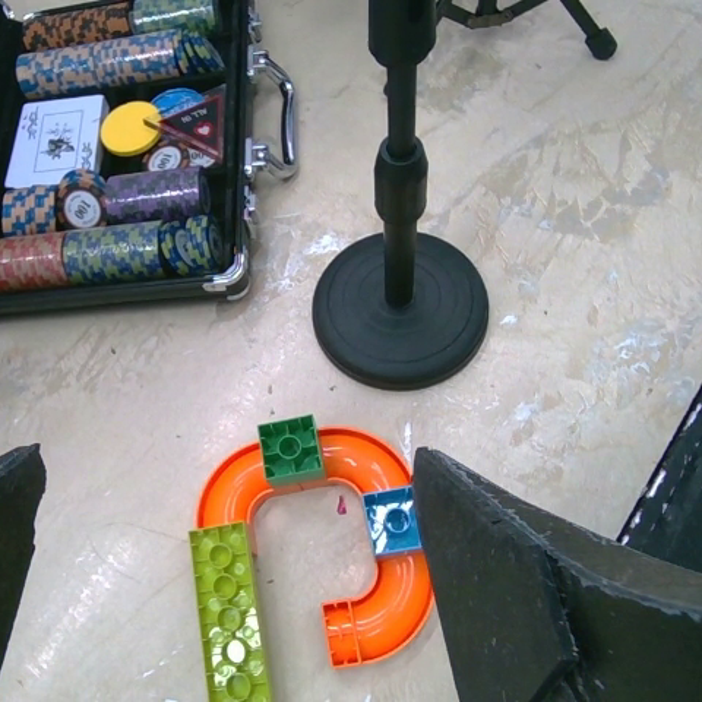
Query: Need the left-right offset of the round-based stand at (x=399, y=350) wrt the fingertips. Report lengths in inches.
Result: right: 3.6
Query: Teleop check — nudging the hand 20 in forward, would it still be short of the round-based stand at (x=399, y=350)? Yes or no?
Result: No
